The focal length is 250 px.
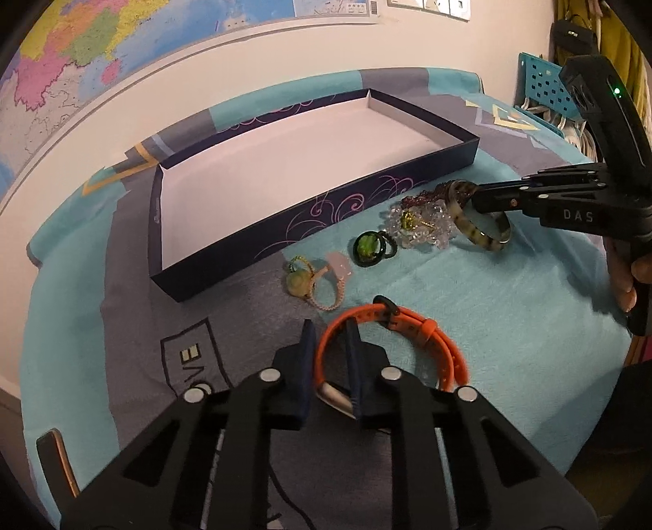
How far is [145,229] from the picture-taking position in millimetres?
199

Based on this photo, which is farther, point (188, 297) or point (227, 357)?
point (188, 297)

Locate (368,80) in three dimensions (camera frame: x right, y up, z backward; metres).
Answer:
(0.069, 0.318, -0.348)

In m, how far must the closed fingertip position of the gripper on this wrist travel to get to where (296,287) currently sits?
0.030

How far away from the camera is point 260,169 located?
230 millimetres

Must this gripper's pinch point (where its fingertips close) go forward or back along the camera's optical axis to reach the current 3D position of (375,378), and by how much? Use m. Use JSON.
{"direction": "back", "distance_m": 0.053}

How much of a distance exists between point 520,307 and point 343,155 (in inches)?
7.99

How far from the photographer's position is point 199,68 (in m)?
0.237

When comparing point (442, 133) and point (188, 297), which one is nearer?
point (188, 297)

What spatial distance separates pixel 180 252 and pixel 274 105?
272mm

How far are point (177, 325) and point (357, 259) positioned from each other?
0.126m

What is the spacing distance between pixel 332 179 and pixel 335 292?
109 millimetres

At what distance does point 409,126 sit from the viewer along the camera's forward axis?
267 millimetres

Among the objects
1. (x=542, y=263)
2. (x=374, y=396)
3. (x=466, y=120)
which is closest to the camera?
(x=374, y=396)

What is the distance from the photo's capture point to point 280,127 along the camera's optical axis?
272 mm

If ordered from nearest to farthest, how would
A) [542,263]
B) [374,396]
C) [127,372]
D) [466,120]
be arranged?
[374,396]
[127,372]
[542,263]
[466,120]

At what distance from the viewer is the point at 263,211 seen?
19.2 cm

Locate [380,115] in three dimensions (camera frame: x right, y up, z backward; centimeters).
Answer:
(7.0, 19.8, -29.2)

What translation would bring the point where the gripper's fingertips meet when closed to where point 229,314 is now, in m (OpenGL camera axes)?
(-0.061, 0.003, -0.013)

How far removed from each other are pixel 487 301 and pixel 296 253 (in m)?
0.128

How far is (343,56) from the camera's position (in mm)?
316

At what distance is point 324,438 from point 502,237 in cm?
17.9

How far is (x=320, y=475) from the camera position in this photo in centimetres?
8.7

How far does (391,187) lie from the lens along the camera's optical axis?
179mm

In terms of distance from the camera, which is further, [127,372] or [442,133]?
[442,133]

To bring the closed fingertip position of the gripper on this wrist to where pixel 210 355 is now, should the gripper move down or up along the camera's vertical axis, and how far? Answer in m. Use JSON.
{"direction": "down", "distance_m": 0.019}

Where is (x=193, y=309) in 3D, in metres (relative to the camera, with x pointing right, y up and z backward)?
(-0.089, -0.030, -0.146)
